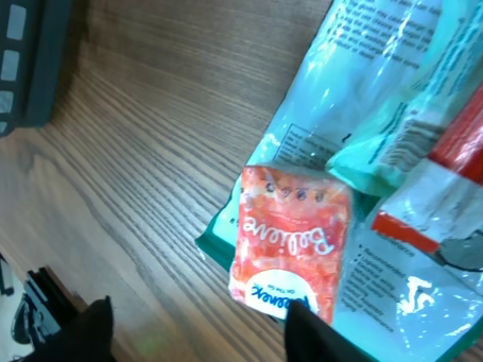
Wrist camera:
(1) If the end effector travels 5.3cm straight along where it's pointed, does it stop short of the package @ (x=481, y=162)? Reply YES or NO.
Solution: NO
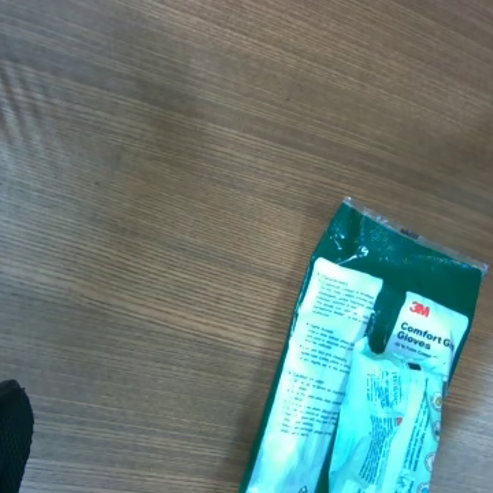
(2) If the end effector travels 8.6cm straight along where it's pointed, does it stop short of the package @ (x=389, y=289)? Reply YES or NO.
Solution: YES
